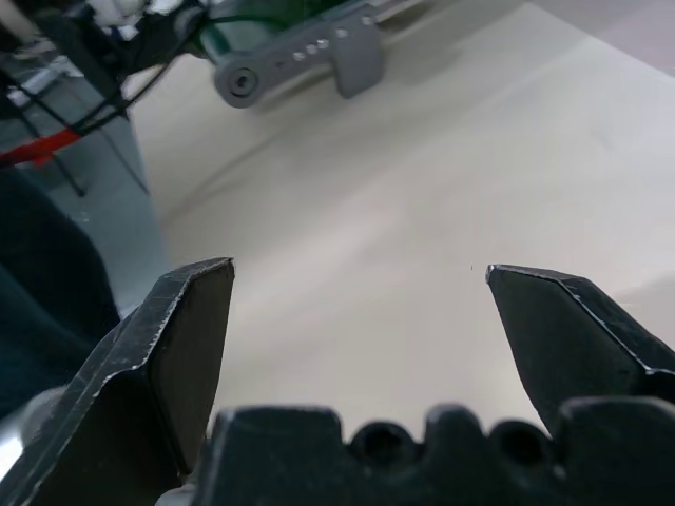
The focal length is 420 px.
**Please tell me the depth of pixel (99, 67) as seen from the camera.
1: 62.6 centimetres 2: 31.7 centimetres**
2

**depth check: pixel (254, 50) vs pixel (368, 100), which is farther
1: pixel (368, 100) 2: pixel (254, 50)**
1

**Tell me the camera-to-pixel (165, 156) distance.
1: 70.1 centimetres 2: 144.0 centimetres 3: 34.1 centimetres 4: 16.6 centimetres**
3

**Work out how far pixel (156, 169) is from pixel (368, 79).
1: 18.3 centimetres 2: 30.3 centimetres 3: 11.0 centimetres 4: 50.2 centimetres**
1

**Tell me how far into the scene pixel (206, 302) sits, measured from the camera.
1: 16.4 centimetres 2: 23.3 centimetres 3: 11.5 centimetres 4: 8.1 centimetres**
4

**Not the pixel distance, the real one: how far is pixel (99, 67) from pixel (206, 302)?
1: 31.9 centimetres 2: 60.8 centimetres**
1

